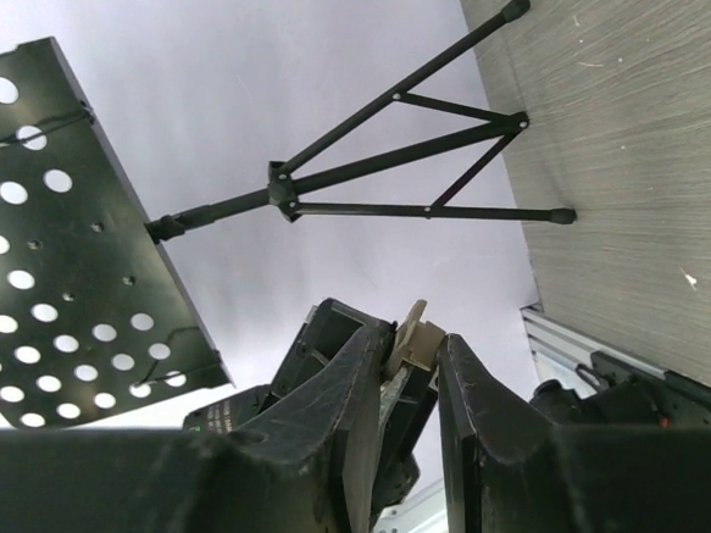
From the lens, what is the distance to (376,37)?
73.3cm

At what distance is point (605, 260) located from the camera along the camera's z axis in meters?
0.52

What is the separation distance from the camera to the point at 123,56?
0.71 m

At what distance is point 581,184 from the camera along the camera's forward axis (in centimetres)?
52.3

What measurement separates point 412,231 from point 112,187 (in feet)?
1.31

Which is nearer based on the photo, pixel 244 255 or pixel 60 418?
pixel 60 418

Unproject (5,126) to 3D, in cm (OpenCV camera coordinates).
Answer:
(-30.8, -12.4, 50.9)

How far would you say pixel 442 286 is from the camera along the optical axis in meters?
0.80

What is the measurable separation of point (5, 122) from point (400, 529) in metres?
0.52

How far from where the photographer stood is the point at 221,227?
0.75 meters

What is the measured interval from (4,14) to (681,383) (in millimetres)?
867

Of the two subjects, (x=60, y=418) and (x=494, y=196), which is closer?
(x=60, y=418)

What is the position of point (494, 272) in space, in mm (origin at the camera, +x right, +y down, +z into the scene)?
(217, 9, 800)

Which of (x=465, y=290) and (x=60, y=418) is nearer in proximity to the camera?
(x=60, y=418)

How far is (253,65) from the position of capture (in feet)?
2.39

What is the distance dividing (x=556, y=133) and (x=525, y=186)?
4.90 inches

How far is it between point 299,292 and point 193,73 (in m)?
0.32

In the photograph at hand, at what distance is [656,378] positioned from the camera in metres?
0.49

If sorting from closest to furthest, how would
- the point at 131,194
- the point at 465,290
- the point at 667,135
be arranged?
the point at 667,135 → the point at 131,194 → the point at 465,290

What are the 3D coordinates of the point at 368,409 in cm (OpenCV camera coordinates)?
(0.2, 2.3, 8.6)

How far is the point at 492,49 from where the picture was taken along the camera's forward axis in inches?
24.75

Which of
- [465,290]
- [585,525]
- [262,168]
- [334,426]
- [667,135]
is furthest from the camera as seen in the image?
[465,290]

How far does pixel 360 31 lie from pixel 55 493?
0.77 m
